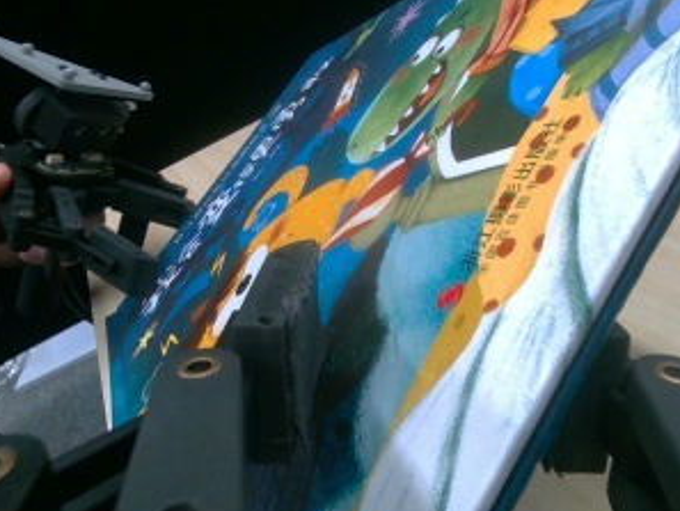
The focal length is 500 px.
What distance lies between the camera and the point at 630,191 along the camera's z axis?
0.208ft

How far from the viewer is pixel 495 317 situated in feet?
0.229

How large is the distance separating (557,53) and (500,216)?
37 millimetres

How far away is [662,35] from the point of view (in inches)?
2.85

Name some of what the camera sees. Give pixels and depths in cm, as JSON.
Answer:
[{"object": "book", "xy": [472, 207], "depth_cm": 8.6}]

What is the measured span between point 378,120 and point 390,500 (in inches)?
5.27

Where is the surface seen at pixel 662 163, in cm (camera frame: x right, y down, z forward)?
(4.2, -1.2, 6.2)

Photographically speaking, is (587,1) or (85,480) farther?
(587,1)

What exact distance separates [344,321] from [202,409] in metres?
0.039

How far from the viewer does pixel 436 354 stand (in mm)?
75

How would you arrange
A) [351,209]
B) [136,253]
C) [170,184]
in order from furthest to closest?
[170,184]
[136,253]
[351,209]

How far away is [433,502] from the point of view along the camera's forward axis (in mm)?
62

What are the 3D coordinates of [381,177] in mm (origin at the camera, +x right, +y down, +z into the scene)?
(12, -22, 140)

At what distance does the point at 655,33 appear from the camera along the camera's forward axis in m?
0.074

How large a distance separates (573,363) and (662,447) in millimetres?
13

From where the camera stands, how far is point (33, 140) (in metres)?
0.298

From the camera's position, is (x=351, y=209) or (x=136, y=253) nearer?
(x=351, y=209)

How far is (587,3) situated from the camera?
9.2cm
